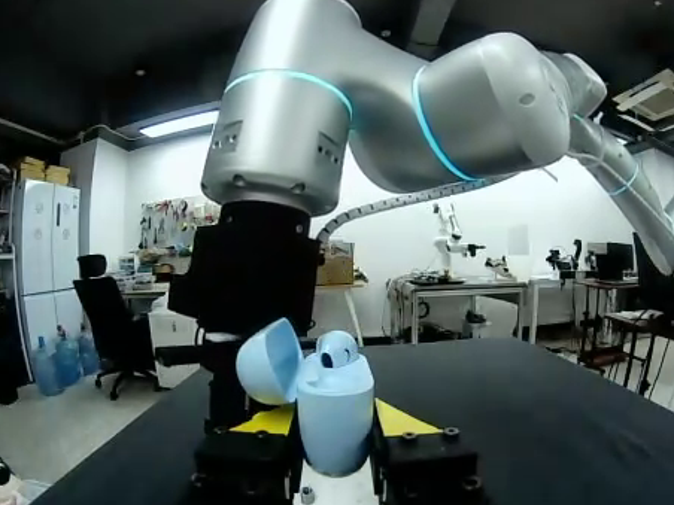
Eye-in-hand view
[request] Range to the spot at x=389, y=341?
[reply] 3.064 m
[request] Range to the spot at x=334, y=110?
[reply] 0.189 m
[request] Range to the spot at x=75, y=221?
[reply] 2.518 m
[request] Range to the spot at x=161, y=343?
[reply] 1.975 m
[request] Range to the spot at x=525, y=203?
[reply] 3.062 m
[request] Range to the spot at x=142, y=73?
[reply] 2.686 m
